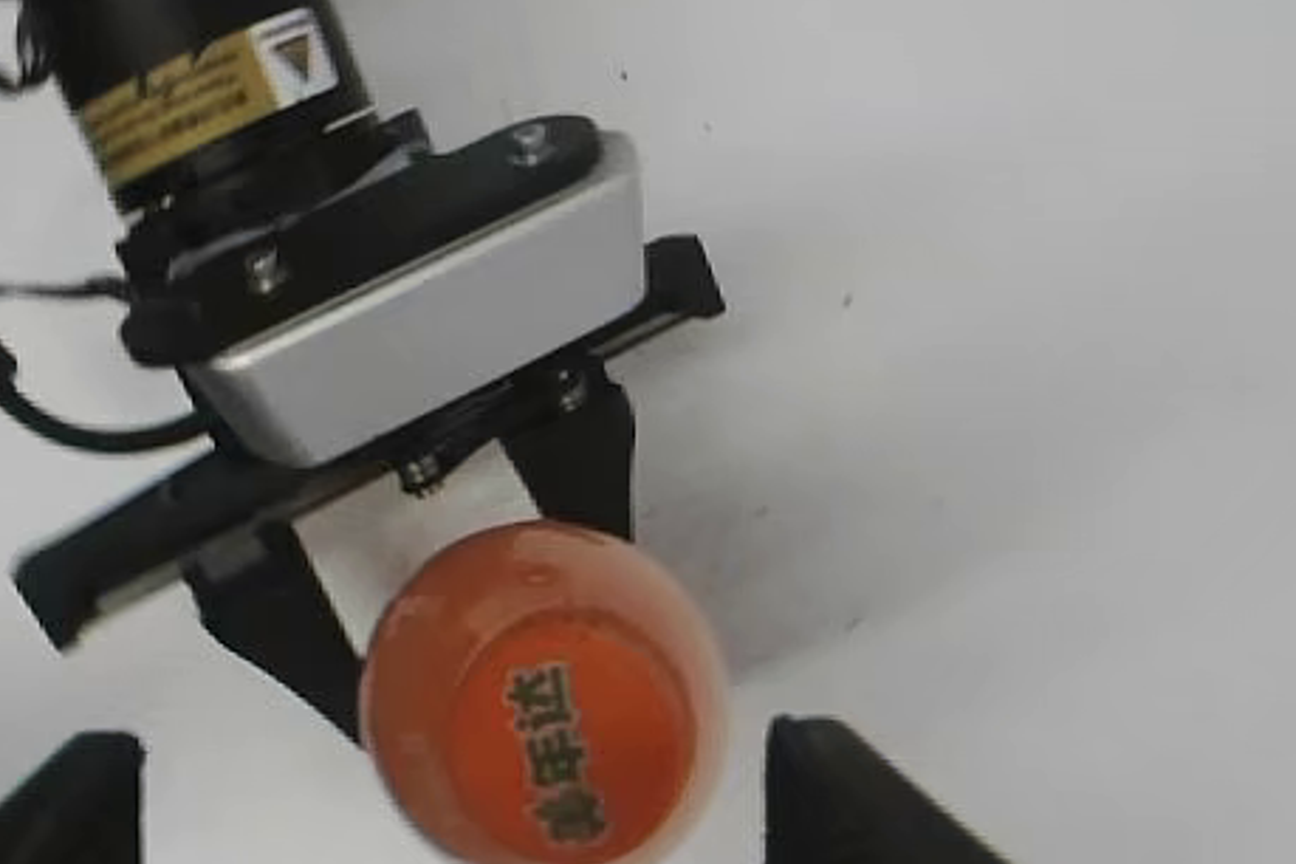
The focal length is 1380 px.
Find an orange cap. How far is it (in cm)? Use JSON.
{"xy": [546, 681], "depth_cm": 16.6}
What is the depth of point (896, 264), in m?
0.42
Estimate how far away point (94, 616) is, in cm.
28.8
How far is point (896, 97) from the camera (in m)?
0.42
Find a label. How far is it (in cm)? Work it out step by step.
Location: (190, 103)
Edge pixels: (93, 147), (327, 40)
Size in pixels = sqrt((327 - 93)^2 + (147 - 40)^2) = 257 px
Real size ≈ 4.8 cm
Distance = focal length * real size / size in pixels = 1380 * 4.8 / 257 = 25.8 cm
